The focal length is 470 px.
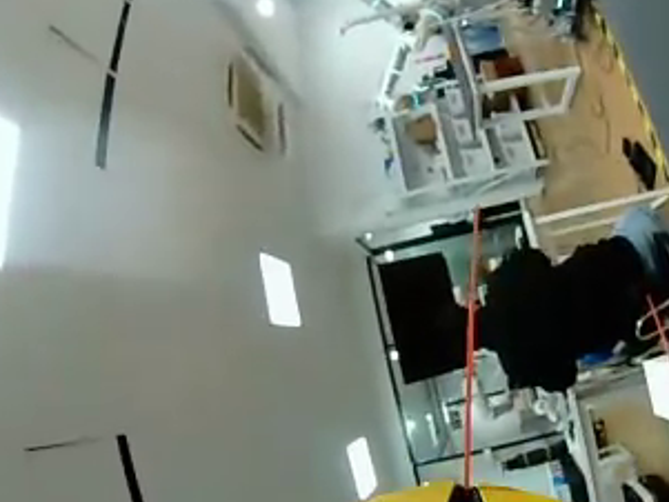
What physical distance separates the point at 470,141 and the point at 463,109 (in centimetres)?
38.4

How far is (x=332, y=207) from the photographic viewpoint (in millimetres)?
5233

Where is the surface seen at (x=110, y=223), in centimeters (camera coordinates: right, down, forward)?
(-116.2, -15.3, 219.9)

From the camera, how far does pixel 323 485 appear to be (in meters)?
3.655

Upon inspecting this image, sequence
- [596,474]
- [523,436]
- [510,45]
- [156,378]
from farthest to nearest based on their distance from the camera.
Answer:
[523,436] → [510,45] → [156,378] → [596,474]

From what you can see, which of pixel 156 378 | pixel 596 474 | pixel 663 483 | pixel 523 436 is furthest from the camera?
pixel 523 436

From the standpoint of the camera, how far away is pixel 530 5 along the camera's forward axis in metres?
2.212

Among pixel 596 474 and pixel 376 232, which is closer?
pixel 596 474

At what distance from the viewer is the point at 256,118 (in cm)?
428.8

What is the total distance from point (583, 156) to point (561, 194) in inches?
44.08

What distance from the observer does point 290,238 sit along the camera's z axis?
4561mm

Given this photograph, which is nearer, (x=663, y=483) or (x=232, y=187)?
(x=663, y=483)

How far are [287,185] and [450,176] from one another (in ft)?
5.377

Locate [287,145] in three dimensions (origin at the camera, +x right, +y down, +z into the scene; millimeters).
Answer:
(-535, -1120, 4965)

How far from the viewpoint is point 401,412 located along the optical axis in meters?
6.099

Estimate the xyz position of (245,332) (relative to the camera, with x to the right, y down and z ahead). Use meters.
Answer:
(-0.652, 0.559, 3.292)

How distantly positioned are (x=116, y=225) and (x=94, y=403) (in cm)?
88.9

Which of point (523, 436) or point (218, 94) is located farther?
point (523, 436)

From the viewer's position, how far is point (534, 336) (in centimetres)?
142.1

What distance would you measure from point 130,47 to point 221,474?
8.365 ft

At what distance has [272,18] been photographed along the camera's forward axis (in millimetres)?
5096

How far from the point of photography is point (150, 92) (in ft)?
8.874

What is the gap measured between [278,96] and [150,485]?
409.1 centimetres
